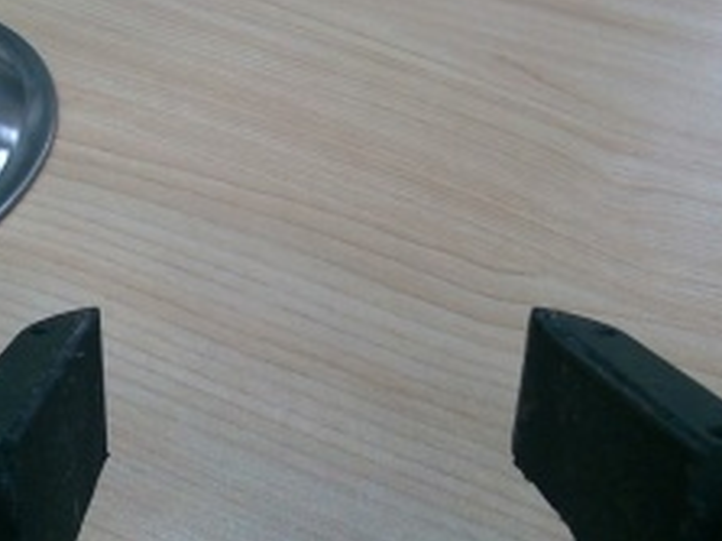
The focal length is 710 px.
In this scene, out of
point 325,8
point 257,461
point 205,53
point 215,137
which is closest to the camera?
point 257,461

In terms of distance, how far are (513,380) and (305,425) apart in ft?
0.176

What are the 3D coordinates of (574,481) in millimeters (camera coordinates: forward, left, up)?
(92, -26, -27)

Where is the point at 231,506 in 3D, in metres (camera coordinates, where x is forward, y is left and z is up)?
(0.150, 0.028, -0.052)

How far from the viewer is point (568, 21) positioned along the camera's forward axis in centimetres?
28.6

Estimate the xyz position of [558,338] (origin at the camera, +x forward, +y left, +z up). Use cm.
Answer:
(9.5, -2.5, -0.9)

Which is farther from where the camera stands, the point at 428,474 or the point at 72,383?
the point at 428,474

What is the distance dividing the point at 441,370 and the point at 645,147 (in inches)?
4.53

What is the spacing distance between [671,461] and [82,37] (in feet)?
0.785

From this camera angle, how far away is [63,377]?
7.7 cm

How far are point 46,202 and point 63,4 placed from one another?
103 mm

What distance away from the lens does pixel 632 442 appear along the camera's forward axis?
0.081 m

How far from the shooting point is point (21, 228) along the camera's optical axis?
189 mm

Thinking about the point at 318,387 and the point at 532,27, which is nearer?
the point at 318,387

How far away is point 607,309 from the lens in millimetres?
200

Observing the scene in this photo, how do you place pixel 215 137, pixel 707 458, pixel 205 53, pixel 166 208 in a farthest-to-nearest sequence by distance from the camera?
pixel 205 53, pixel 215 137, pixel 166 208, pixel 707 458

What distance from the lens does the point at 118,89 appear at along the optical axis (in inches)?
9.08

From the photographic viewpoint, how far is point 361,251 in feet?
0.660

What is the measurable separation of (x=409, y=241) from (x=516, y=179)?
44 millimetres

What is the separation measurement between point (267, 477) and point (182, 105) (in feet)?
0.431

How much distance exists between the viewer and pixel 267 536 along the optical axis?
0.482 ft

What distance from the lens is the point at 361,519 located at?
0.501 feet

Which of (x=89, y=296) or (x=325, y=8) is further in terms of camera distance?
(x=325, y=8)
